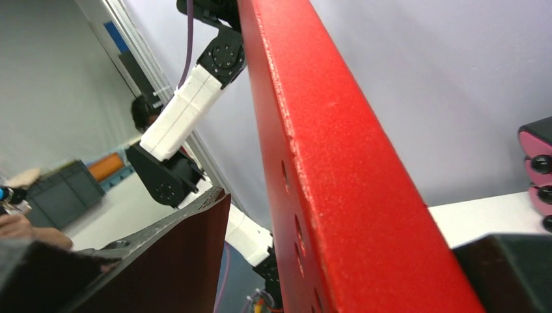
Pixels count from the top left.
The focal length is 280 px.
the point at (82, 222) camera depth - 203.3 centimeters.
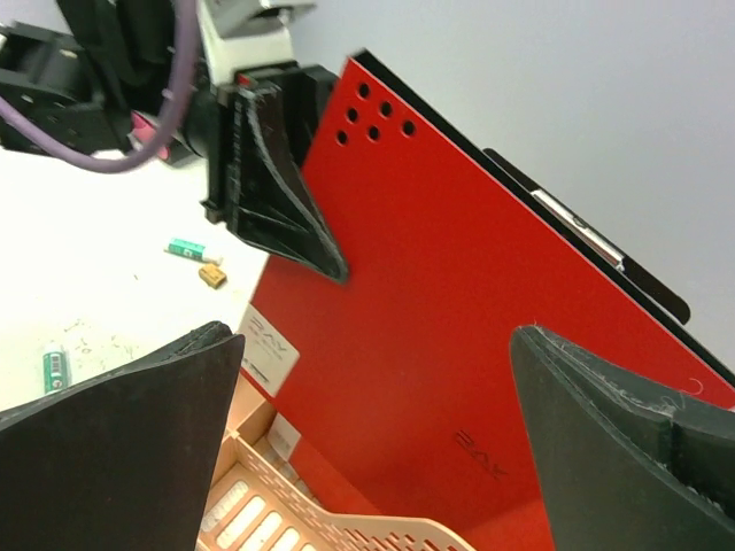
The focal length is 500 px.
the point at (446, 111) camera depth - 63.8 centimeters.
